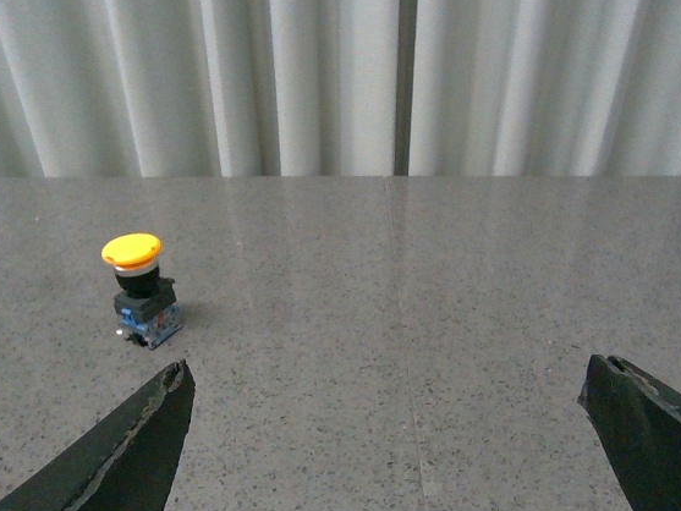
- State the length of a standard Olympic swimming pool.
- 50 metres
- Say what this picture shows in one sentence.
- A push-button switch with a yellow top stands on a speckled grey surface, with dark gripper fingers at the lower edges and a pale curtain-like backdrop behind.
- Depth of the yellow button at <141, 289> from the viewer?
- About 32.8 cm
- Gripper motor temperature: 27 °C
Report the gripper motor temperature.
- 27 °C
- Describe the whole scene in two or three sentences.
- A speckled grey surface fills most of the view, with a pale, vertically pleated backdrop behind it. A small component with a round yellow top, a black body and a bluish lower part stands on the left. Two dark, textured gripper fingers reach in from the lower left and right, and the rest of the surface is clear.
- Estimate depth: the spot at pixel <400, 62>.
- About 62.0 cm
